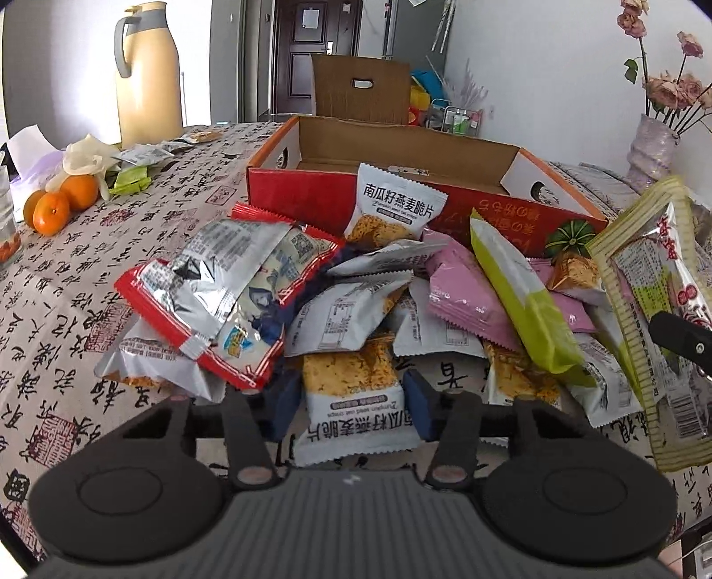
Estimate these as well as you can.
Question: Can you tell if the spot at (578, 267) is more than 0.46 meters away from the camera? Reply YES or NO.
Answer: NO.

Question: camera to the spot at (523, 87) distance pls
Answer: ~1.30 meters.

Question: I need to know which is nearer the camera, the spot at (184, 110) or the spot at (305, 381).
Answer: The spot at (305, 381).

Question: What distance is the spot at (232, 27) from the camera at?
Answer: ~2.23 meters.

